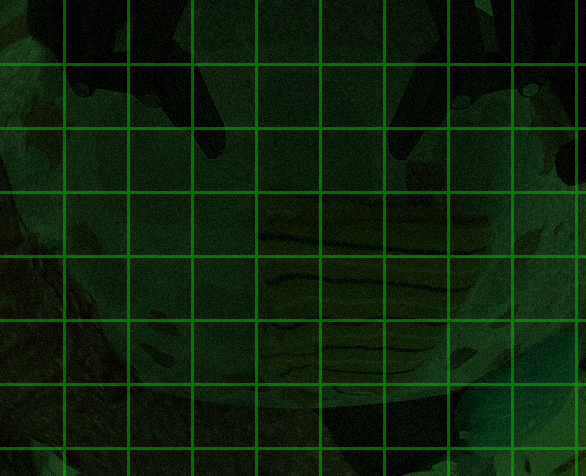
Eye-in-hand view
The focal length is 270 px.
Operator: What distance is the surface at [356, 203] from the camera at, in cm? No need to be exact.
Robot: 21
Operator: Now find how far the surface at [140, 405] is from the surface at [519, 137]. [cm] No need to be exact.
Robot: 81
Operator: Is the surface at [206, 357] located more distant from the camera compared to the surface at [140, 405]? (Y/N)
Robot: N
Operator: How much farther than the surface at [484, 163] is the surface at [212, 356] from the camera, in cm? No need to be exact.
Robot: 20
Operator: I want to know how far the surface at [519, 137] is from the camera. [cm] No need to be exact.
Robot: 17
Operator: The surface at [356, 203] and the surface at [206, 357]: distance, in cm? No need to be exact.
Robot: 35
